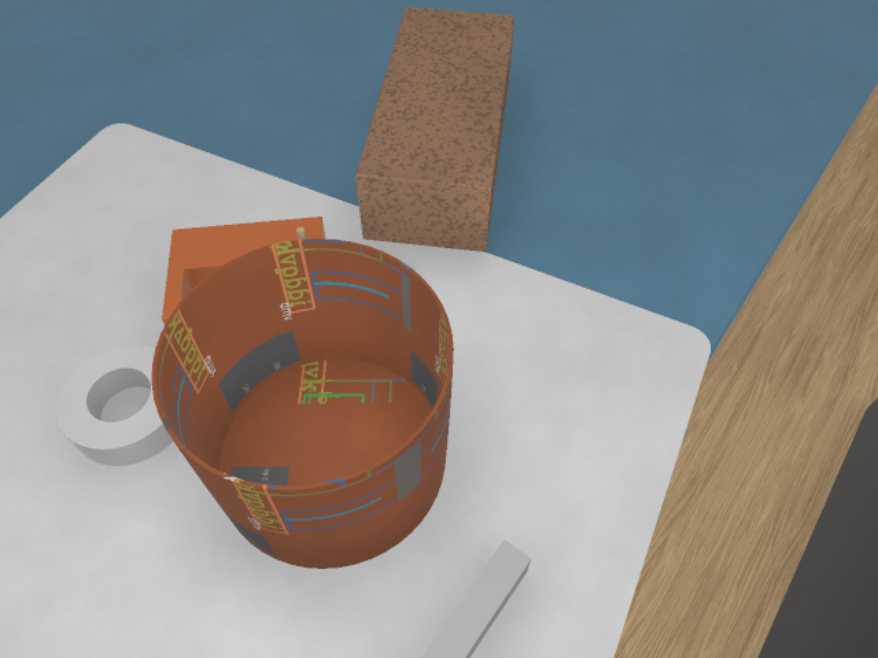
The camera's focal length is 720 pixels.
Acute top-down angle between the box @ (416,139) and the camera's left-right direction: 82 deg
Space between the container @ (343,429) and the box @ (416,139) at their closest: 3.5 in
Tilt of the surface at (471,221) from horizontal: 90 deg
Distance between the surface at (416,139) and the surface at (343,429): 7.0 in
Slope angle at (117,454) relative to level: 88 deg
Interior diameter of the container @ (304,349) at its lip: 4.6 in
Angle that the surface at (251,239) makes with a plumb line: 90 deg
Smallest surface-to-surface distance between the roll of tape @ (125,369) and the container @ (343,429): 0.9 in
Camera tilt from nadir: 35 deg
